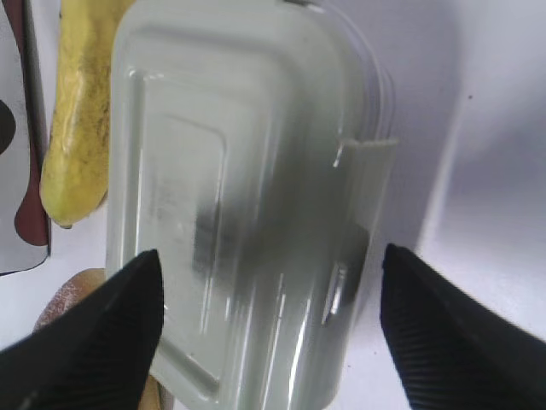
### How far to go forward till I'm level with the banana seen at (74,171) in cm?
The forward offset of the banana seen at (74,171) from the gripper's fingertips along the tool axis is 12.3 centimetres.

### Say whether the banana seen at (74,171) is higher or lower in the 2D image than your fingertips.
In the 2D image, the banana seen at (74,171) appears higher than the fingertips.

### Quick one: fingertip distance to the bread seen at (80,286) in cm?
Distance from the claw tips to the bread seen at (80,286) is estimated at 17.7 centimetres.

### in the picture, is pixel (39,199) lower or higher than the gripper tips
Pixel (39,199) is higher in the picture.

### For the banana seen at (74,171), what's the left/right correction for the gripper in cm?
Relative to the jaws, the side-to-side position of the banana seen at (74,171) is 10.8 centimetres to the left.

